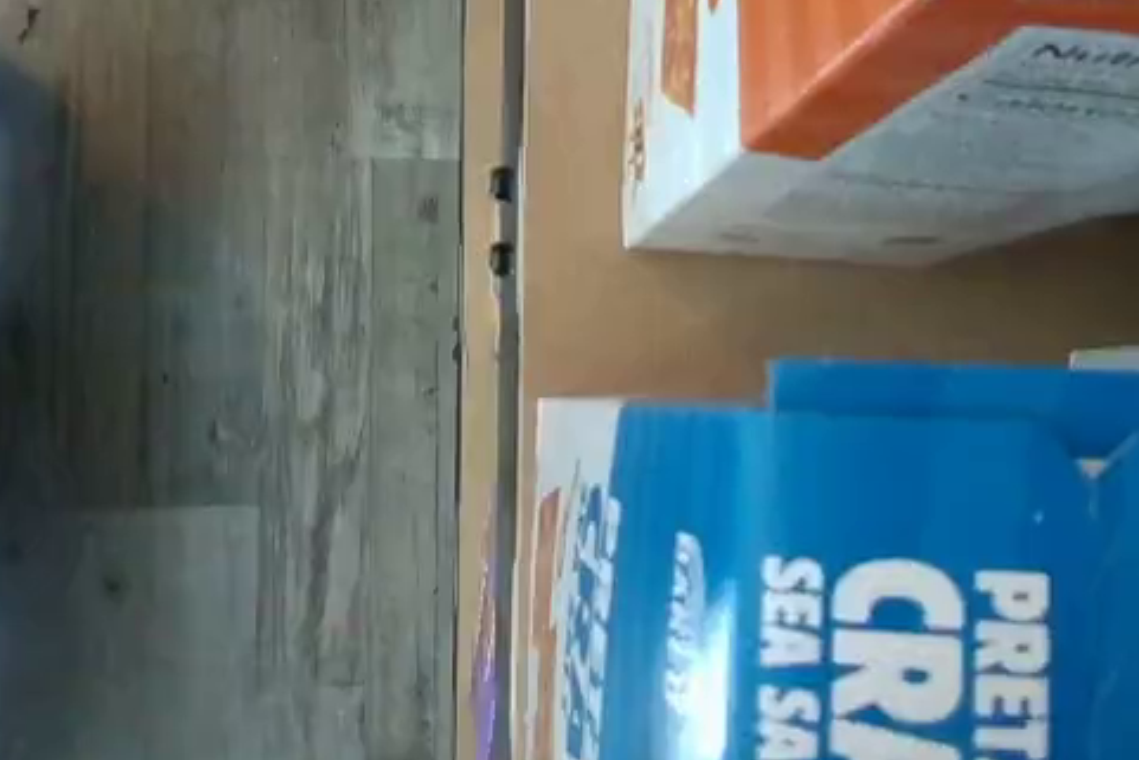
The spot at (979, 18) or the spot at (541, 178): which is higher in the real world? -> the spot at (979, 18)
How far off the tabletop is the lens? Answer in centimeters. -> 32.6 centimeters
